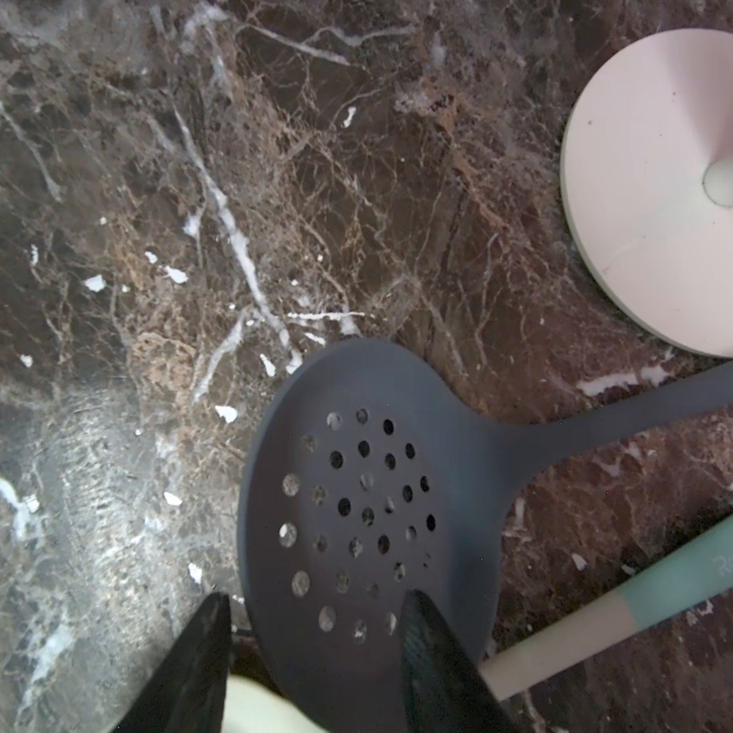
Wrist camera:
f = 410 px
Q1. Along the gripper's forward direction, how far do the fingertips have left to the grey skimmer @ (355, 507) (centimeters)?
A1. 2.8 cm

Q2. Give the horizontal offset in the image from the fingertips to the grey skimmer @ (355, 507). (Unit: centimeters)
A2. Right: 1.2 cm

